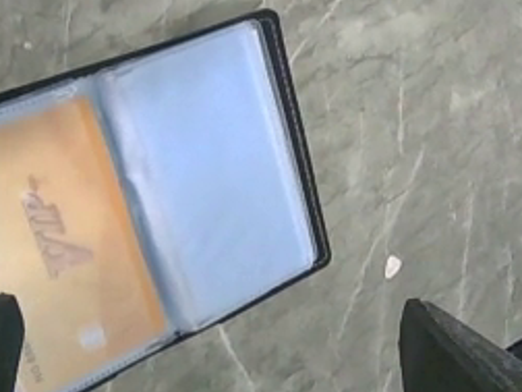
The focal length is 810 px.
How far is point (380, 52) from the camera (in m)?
0.340
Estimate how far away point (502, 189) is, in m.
0.394
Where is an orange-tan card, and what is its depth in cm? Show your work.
Location: (32, 196)
Edges: (7, 124), (96, 369)
Apparent size = √((96 − 7)² + (369 − 124)²) = 261 px
Physical size ≈ 8.5 cm
Depth = focal length × physical size / apparent size = 810 × 8.5 / 261 = 26.4 cm
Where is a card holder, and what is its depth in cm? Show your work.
Location: (129, 191)
Edges: (28, 86), (118, 371)
Apparent size = √((118 − 28)² + (371 − 86)²) = 299 px
Physical size ≈ 9.8 cm
Depth = focal length × physical size / apparent size = 810 × 9.8 / 299 = 26.5 cm
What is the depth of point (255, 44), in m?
0.288
